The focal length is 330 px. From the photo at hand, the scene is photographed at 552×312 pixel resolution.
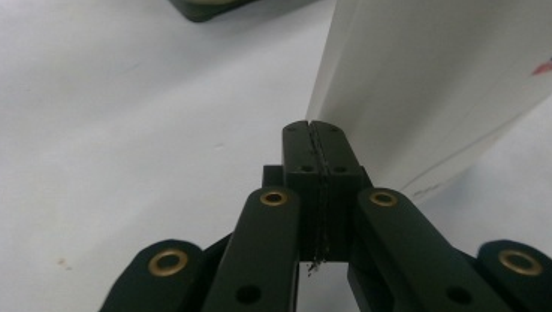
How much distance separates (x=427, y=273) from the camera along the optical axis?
5.3 centimetres

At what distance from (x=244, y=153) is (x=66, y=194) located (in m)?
0.076

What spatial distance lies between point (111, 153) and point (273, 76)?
0.089 m

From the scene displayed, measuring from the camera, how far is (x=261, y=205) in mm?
73

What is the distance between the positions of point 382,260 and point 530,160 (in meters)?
0.147

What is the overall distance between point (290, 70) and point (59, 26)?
13.5cm

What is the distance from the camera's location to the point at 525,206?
14.6 centimetres

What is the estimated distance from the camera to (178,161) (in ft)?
0.488

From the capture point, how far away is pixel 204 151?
0.152m

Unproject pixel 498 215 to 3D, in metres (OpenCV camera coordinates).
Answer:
(0.101, 0.027, 0.143)

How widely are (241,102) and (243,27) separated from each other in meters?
0.058

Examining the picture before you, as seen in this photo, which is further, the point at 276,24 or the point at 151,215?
the point at 276,24

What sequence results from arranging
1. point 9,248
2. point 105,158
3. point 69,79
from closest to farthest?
point 9,248 < point 105,158 < point 69,79

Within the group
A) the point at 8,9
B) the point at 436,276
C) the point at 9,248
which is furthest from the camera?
the point at 8,9

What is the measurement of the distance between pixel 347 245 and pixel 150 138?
0.361 ft

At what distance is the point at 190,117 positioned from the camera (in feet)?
0.530

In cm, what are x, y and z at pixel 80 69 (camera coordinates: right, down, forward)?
(-10.3, -4.6, 17.4)

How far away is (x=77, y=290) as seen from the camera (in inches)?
4.73

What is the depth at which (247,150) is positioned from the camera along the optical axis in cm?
15.4

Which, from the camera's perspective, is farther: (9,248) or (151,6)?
(151,6)

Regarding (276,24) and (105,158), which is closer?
(105,158)

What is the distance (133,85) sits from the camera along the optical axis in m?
0.170

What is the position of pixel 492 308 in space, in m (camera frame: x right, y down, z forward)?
(0.032, 0.023, 0.046)
